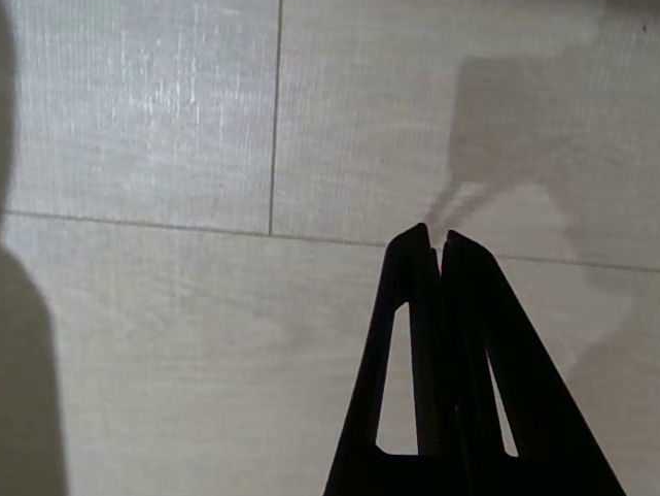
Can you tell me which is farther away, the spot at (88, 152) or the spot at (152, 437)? the spot at (152, 437)
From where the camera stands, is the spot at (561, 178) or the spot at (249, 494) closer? the spot at (561, 178)
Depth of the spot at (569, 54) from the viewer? 30.4 cm
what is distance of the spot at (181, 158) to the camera 33.3 cm
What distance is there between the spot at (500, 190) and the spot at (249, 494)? 23.3 cm
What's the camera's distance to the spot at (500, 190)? 32.7 cm
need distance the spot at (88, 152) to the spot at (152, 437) 16.6 cm
